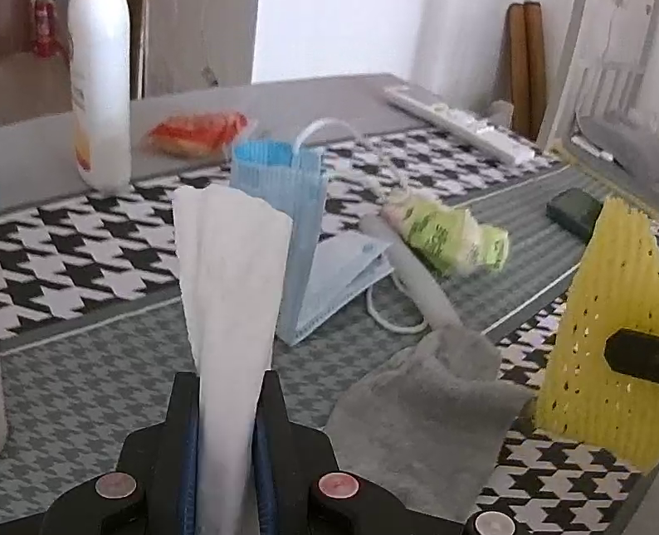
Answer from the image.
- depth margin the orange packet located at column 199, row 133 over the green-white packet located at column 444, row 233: 7.1 centimeters
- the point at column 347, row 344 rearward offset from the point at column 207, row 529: 16.4 centimeters
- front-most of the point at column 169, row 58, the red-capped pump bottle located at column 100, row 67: the red-capped pump bottle located at column 100, row 67
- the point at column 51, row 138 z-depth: 38.5 centimeters
